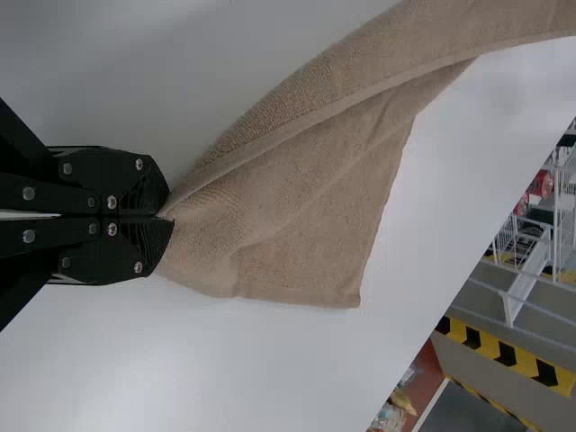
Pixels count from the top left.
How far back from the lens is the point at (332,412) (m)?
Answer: About 0.446 meters
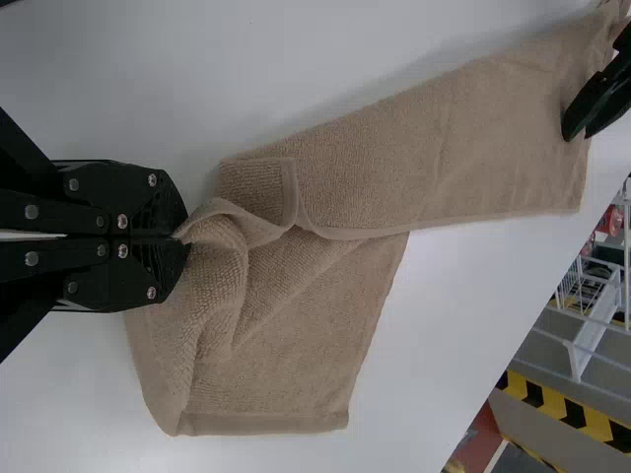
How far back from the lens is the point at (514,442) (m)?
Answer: About 2.537 meters
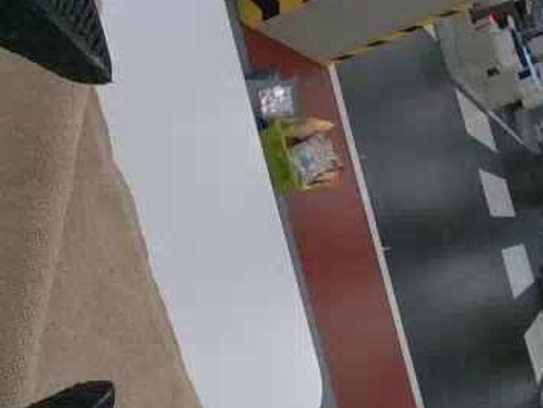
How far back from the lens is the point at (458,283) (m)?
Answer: About 4.328 meters
